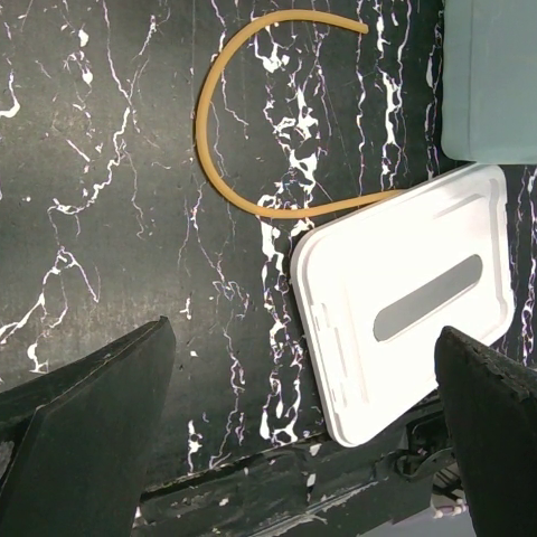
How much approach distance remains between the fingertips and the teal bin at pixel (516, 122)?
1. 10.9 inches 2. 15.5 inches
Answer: 1. 10.9 inches
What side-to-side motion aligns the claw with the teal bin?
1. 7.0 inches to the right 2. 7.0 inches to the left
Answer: 1. 7.0 inches to the right
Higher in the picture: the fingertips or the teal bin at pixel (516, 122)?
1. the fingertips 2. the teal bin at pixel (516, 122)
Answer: 2. the teal bin at pixel (516, 122)
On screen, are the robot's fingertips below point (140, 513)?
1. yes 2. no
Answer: 2. no
